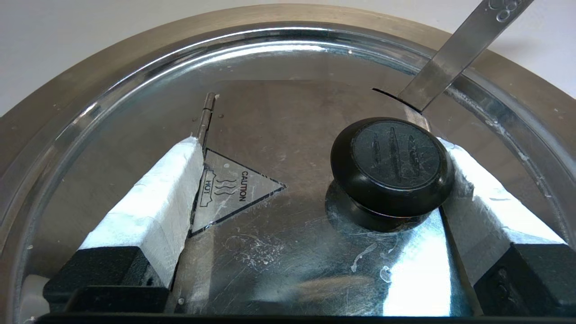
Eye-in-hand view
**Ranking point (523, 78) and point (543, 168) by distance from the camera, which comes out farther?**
point (523, 78)

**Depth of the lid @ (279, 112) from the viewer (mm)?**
163

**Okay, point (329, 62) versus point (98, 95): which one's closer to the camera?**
point (98, 95)

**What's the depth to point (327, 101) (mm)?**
167

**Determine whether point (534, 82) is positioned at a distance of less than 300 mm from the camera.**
Yep

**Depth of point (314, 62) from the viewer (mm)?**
181

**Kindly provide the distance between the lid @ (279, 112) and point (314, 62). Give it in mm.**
44

